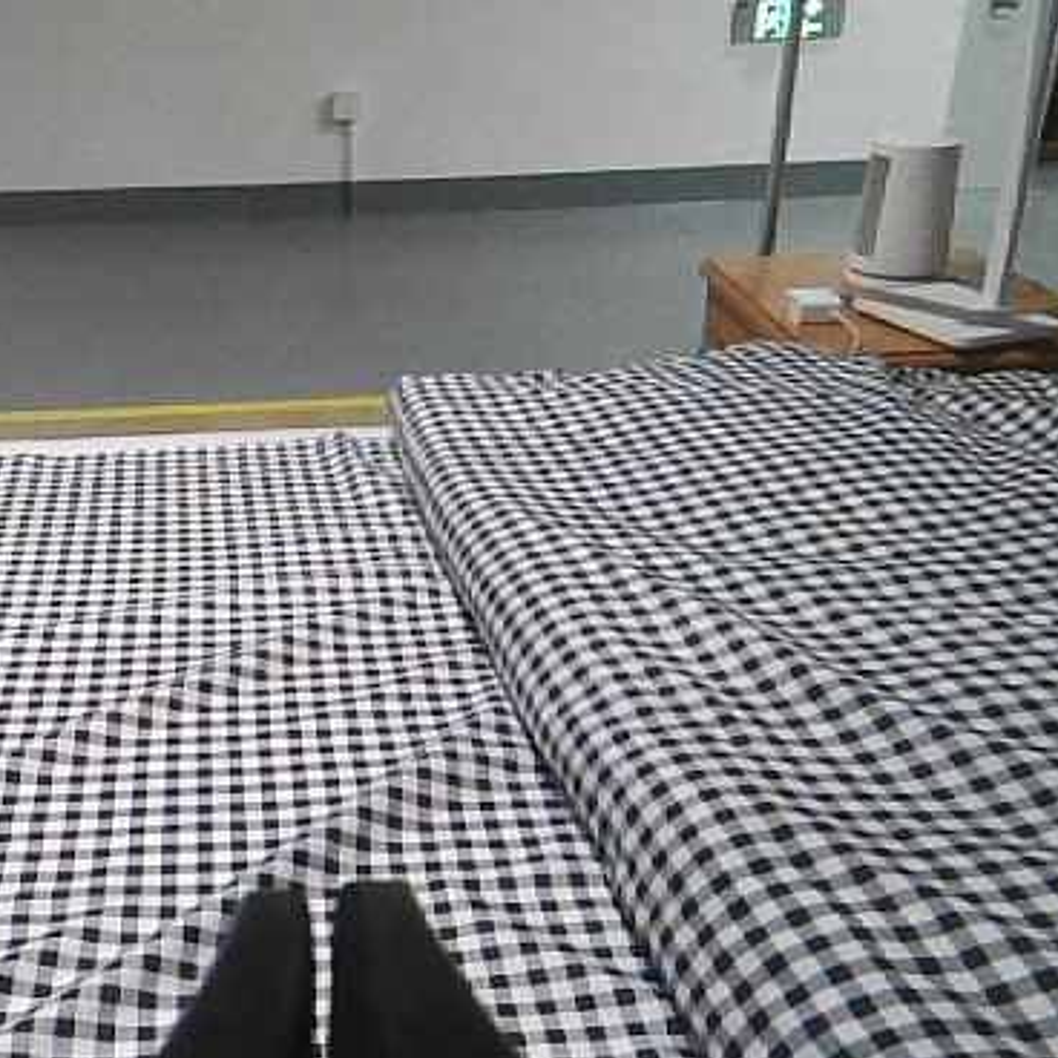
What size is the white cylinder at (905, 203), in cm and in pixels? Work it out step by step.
Actual size ≈ 17.9 cm
Opposite edges: (895, 277), (915, 138)
Size in the image = √((915 − 895)² + (277 − 138)²) = 140 px
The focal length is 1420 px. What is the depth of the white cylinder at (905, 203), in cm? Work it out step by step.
Depth = focal length × actual size / size in the image = 1420 × 17.9 / 140 = 181.6 cm
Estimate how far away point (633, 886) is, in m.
0.773
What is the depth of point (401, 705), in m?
1.009
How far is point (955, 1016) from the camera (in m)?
0.610
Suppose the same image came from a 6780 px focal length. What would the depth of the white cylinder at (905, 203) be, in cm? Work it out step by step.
Depth = focal length × actual size / size in the image = 6780 × 17.9 / 140 = 866.9 cm
